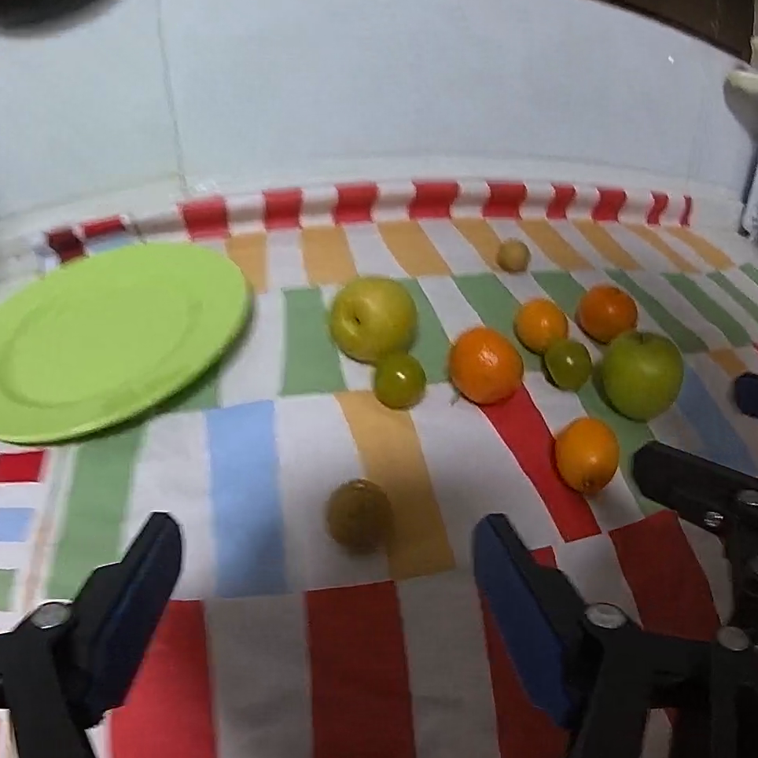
- Tell me the width of the small brownish-yellow fruit at (356,513) in the real world. In mm, please.
- 27 millimeters.
- How distant is the green plate at (112,333) from the striped cloth at (330,716) in mm?
- 275 millimeters.
- Can you tell how far the green apple at (640,372) is from the camera in mm?
- 216 millimeters.
